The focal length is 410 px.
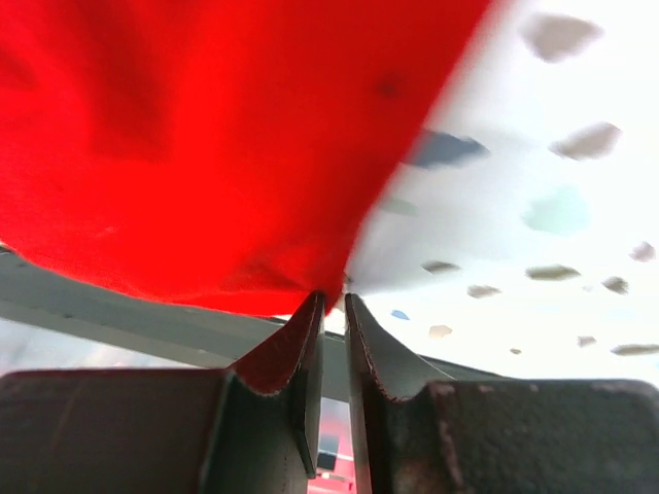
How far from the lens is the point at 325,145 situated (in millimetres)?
85

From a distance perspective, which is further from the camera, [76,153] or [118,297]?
[118,297]

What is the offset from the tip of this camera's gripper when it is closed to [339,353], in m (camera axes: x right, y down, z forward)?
(0.002, 0.033, 0.059)

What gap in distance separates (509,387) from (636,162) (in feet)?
0.24

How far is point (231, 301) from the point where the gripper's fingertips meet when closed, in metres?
0.04

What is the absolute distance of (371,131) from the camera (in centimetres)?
8.1

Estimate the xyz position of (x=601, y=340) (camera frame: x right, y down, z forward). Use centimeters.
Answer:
(9.9, 3.2, 15.0)

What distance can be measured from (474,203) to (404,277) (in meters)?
0.04

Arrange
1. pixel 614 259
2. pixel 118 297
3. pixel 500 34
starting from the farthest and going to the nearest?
pixel 118 297 > pixel 614 259 > pixel 500 34

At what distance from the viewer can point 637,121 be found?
7.3cm

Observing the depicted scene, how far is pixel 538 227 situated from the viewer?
0.337ft

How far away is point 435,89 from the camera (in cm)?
7.3

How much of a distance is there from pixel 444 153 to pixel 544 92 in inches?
0.88

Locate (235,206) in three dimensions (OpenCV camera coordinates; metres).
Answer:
(-0.027, -0.012, 0.105)

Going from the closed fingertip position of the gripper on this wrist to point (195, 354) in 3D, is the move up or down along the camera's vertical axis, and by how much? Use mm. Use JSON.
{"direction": "down", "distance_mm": 44}

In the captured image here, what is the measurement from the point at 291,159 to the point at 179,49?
30 millimetres

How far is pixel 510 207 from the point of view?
0.10 m

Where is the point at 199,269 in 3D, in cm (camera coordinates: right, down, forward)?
(-4.5, 0.5, 13.2)

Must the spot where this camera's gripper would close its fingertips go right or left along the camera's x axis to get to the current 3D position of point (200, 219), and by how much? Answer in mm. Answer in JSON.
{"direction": "left", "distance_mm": 37}

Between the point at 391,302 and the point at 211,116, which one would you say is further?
the point at 391,302

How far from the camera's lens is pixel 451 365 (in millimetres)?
201

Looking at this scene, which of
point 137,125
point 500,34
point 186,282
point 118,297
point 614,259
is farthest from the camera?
point 118,297

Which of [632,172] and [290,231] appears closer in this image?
[632,172]

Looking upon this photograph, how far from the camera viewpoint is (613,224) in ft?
0.32

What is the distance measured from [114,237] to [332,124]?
0.281 feet

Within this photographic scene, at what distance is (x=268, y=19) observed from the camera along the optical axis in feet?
0.21

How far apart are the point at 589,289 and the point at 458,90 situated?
0.276 ft
